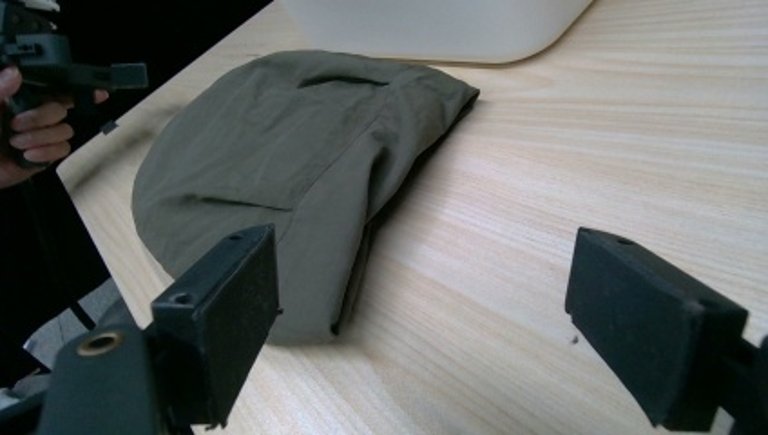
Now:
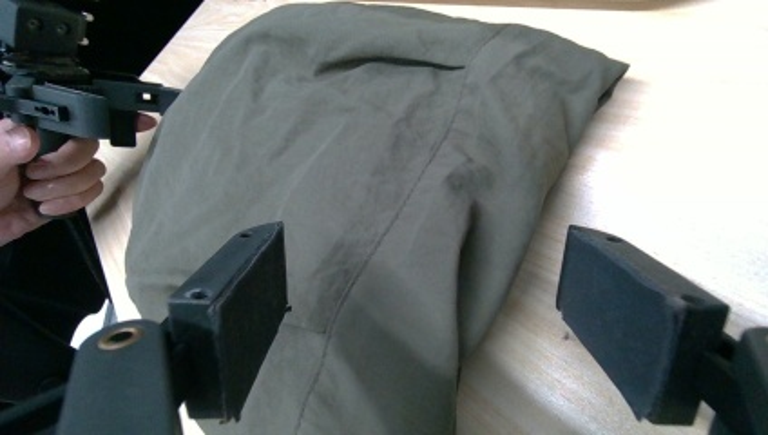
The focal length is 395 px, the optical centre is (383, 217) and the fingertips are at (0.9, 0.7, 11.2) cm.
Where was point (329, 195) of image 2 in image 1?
[301, 145]
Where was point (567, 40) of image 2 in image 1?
[448, 75]
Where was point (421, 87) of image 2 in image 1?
[363, 93]
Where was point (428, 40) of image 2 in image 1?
[370, 68]
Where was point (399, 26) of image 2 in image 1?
[354, 60]
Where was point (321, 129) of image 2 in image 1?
[299, 113]
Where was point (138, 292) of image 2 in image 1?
[146, 216]
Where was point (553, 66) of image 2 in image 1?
[437, 85]
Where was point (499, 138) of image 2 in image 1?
[403, 116]
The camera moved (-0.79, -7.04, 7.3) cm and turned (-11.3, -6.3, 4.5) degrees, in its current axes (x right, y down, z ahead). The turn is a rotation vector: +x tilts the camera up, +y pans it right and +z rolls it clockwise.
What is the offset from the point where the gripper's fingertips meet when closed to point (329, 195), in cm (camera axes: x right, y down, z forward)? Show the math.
Match in image 1: (301, 145)
Lens distortion: small
Corrected for the turn = (301, 145) rotated by (11.3, 6.3, -4.5) degrees = (334, 68)
Parallax in y = 68 - 195 = -127 px
Pixels from centre = 68 - 217 = -149 px
Depth = (focal length · move down - pixels from centre · move ahead) / parallax = (395 · (-7.04) - (-149) · 7.3) / (-127) = (-2780.8 - (-1087.7)) / (-127) = -1693.1 / (-127) = 13.3 cm
Right of the camera = (x - centre x) · depth / focal length = (329 - 383) · 13.3 / 395 = -1.8 cm
Down from the camera = (y - centre y) · depth / focal length = (195 - 217) · 13.3 / 395 = -0.7 cm
From the fingertips = (right, down, depth) - fingertips = (-1.8, -0.7, 13.3) - (0.9, 0.7, 11.2) = (-2.7, -1.4, 2.1) cm
Between the fingers? no
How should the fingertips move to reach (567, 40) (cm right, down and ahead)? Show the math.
Match in image 1: (448, 75)
Lens distortion: small
Corrected for the turn = (448, 75) rotated by (11.3, 6.3, -4.5) degrees = (487, -33)
Parallax in x = 487 - 567 = -80 px
Pixels from centre = 487 - 383 = 104 px
Depth = (focal length · move right - pixels from centre · move ahead) / parallax = (395 · (-0.79) - 104 · 7.3) / (-80) = (-312.05 - 759.2) / (-80) = -1071.25 / (-80) = 13.4 cm
Right of the camera = (x - centre x) · depth / focal length = (567 - 383) · 13.4 / 395 = 6.2 cm
Down from the camera = (y - centre y) · depth / focal length = (40 - 217) · 13.4 / 395 = -6.0 cm
From the fingertips = (right, down, depth) - fingertips = (6.2, -6.0, 13.4) - (0.9, 0.7, 11.2) = (5.3, -6.7, 2.2) cm
Between the fingers? no
